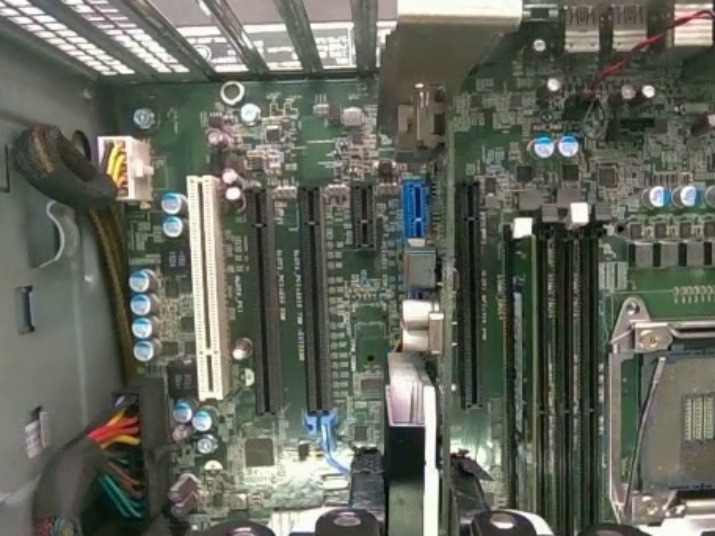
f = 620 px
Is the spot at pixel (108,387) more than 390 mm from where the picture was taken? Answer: nope
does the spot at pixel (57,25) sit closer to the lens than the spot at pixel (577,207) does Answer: yep
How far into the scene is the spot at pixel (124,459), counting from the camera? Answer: 228 mm
